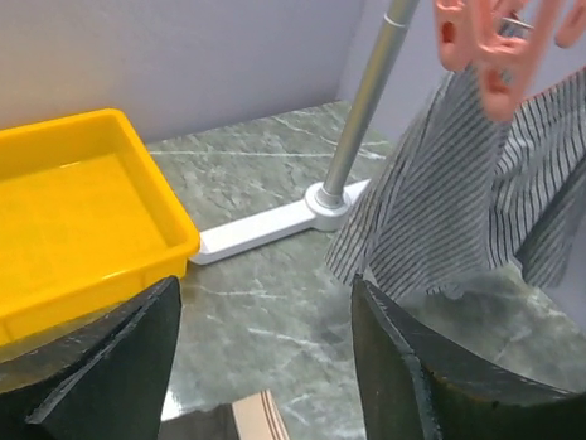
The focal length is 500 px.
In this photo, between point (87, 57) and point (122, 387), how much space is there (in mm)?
553

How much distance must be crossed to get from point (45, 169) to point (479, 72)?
21.60 inches

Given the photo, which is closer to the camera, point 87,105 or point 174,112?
point 87,105

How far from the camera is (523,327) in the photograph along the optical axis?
1.802 ft

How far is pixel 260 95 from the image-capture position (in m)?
0.736

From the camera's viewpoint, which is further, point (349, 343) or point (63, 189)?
point (63, 189)

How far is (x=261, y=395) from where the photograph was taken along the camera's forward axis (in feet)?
1.451

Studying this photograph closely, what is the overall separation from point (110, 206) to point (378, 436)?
20.69 inches

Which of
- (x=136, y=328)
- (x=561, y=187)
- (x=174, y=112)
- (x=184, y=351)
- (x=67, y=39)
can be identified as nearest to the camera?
(x=136, y=328)

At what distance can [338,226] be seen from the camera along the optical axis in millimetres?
600

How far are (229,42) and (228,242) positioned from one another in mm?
281

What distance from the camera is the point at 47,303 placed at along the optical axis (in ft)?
1.358

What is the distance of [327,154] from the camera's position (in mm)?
707

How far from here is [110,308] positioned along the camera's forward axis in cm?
47.8

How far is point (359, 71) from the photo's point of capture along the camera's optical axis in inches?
30.37

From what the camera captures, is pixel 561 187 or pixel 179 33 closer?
pixel 561 187

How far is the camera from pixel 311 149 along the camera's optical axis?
2.323ft

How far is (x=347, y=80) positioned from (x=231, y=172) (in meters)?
0.278

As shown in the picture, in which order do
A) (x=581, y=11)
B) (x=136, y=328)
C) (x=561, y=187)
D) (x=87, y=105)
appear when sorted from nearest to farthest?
(x=136, y=328) → (x=581, y=11) → (x=561, y=187) → (x=87, y=105)

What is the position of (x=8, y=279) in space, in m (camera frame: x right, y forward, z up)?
(-0.285, 0.484, -0.059)

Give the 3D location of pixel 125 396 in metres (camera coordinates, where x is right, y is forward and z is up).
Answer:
(-0.034, 0.097, -0.035)

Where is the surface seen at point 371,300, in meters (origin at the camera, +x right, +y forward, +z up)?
(0.019, 0.120, -0.020)
